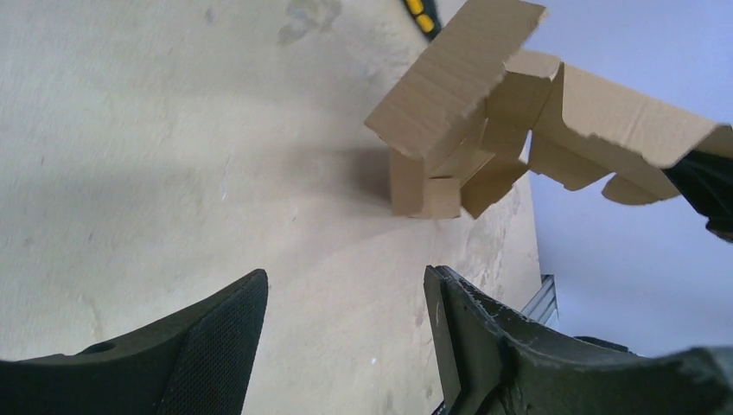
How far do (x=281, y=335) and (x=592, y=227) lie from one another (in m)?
0.677

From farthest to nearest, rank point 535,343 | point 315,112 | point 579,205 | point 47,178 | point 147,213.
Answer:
point 579,205, point 315,112, point 147,213, point 47,178, point 535,343

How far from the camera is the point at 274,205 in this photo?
258 millimetres

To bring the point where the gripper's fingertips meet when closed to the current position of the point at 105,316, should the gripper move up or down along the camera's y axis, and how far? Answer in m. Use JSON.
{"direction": "down", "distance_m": 0.026}

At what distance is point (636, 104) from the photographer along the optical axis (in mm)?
201

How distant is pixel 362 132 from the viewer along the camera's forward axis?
0.338 metres

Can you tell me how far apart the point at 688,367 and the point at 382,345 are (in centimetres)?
31.9

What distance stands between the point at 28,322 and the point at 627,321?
0.859 m

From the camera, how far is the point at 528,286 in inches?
26.50

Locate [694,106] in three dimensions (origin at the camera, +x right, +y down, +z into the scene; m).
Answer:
(0.527, -0.170, 0.600)

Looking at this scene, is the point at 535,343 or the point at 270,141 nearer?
the point at 535,343

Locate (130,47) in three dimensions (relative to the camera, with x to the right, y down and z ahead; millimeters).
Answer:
(-128, -86, 194)

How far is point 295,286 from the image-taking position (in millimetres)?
267

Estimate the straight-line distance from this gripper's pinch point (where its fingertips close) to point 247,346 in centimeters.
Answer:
4.7

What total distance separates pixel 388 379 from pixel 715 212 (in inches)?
11.43

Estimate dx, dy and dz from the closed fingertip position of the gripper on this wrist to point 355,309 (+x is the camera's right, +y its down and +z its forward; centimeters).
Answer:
(-0.6, 6.0, 16.6)

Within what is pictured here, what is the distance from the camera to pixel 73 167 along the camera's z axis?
0.171 m

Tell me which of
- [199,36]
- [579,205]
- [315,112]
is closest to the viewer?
[199,36]

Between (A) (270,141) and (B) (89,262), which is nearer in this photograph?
(B) (89,262)

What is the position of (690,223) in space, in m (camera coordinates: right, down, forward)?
(0.542, 0.022, 0.625)

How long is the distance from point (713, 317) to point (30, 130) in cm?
89.2

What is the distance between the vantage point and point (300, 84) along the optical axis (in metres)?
0.284

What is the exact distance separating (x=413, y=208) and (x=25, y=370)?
23.1 centimetres

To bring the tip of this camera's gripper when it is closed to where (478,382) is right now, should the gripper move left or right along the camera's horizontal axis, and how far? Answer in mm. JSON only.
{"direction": "right", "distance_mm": 36}

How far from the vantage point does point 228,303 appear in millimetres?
106

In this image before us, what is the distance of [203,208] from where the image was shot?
8.59 inches

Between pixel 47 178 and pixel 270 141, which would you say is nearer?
pixel 47 178
